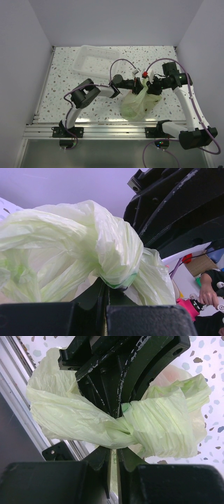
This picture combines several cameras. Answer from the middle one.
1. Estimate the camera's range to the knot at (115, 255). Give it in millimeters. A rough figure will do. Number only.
89
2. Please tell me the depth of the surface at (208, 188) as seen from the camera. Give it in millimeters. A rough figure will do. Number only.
75
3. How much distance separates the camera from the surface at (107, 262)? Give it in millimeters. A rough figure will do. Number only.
92
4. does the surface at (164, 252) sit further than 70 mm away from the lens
Yes
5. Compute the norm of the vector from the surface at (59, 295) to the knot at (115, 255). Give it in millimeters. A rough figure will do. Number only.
57
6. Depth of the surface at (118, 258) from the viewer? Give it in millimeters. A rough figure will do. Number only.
88
